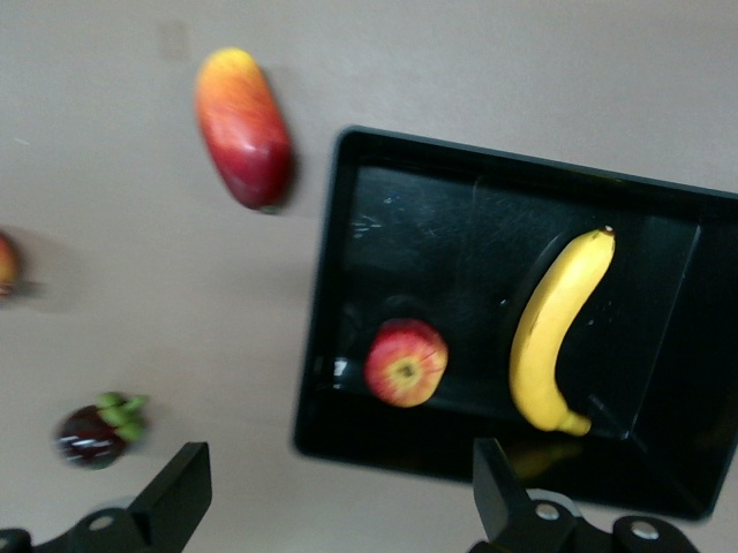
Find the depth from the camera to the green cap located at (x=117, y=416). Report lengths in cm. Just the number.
41.0
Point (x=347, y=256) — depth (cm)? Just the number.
40.2
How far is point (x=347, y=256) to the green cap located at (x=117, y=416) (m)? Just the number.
0.260
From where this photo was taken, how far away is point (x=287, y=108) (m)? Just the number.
0.376
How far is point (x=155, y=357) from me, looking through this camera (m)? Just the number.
0.430
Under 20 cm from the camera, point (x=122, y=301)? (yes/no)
no
